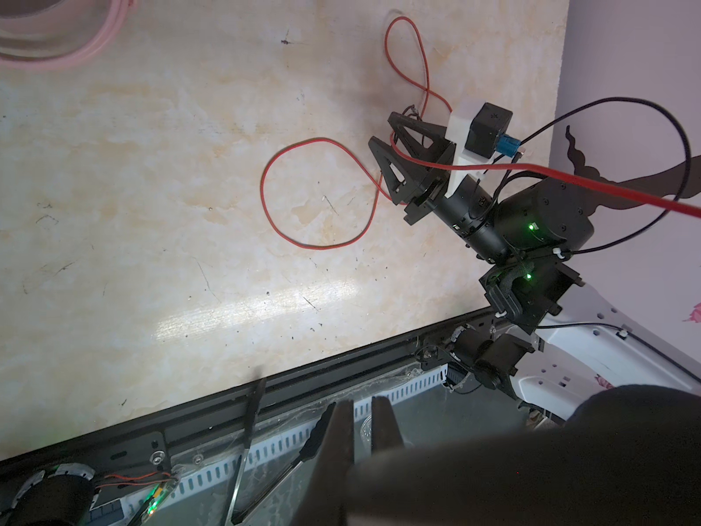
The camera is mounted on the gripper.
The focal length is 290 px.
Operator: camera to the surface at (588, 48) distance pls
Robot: 22.8in.
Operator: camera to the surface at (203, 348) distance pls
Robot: 15.3in.
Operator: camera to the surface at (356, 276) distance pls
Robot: 18.3in.
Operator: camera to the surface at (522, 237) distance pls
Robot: 11.6in.
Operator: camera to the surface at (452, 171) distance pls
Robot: 12.1in.
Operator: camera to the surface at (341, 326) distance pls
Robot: 18.7in.
